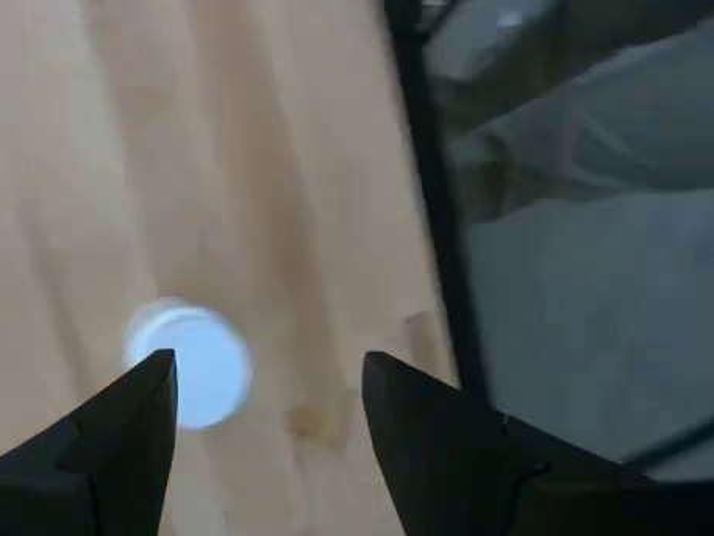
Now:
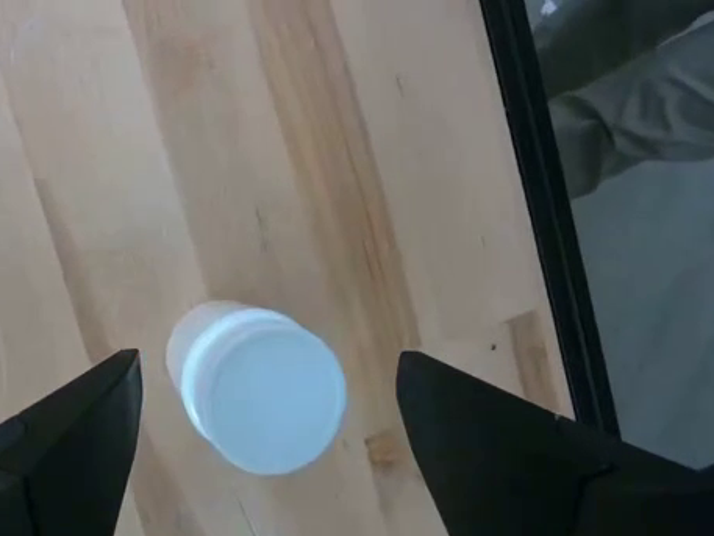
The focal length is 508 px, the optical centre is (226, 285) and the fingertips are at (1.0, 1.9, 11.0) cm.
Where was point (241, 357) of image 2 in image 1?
[175, 343]
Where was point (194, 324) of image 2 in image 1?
[144, 316]
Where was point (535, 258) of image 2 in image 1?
[431, 264]
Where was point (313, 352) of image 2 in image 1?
[223, 341]
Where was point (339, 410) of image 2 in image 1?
[249, 385]
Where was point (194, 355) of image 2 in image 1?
[139, 340]
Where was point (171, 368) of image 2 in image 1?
[126, 351]
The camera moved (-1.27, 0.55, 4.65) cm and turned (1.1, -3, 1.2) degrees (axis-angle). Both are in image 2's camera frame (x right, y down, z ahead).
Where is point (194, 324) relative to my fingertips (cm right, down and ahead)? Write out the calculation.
Match in image 1: (144, 316)
Lens distortion: small
Without the rotation = (144, 316) rotated by (-1.1, 3, -1.2) degrees = (172, 327)
Parallax in x = 172 − 194 = -22 px
Pixels from centre = 172 − 226 = -54 px
Depth = (focal length × move right − pixels from centre × move ahead) ÷ parallax = (508 × (-1.27) − (-54) × 4.65) ÷ (-22) = (-645.16 − (-251.1)) ÷ (-22) = -394.06 ÷ (-22) = 17.9 cm
Right of the camera = (x − centre x) × depth ÷ focal length = (194 − 226) × 17.9 ÷ 508 = -1.1 cm
Down from the camera = (y − centre y) × depth ÷ focal length = (324 − 285) × 17.9 ÷ 508 = 1.4 cm
Offset = (right, down, depth) − fingertips = (-1.1, 1.4, 17.9) − (1.0, 1.9, 11.0) = (-2.1, -0.5, 6.9) cm
Between the fingers? no
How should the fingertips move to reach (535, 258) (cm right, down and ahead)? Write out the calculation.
Match in image 1: (431, 264)
Lens distortion: small
Without the rotation = (431, 264) rotated by (-1.1, 3, -1.2) degrees = (462, 269)
Parallax in x = 462 − 535 = -73 px
Pixels from centre = 462 − 226 = 236 px
Depth = (focal length × move right − pixels from centre × move ahead) ÷ parallax = (508 × (-1.27) − 236 × 4.65) ÷ (-73) = (-645.16 − 1097.4) ÷ (-73) = -1742.56 ÷ (-73) = 23.9 cm
Right of the camera = (x − centre x) × depth ÷ focal length = (535 − 226) × 23.9 ÷ 508 = 14.5 cm
Down from the camera = (y − centre y) × depth ÷ focal length = (258 − 285) × 23.9 ÷ 508 = -1.3 cm
Offset = (right, down, depth) − fingertips = (14.5, -1.3, 23.9) − (1.0, 1.9, 11.0) = (13.5, -3.2, 12.9) cm
Between the fingers? no
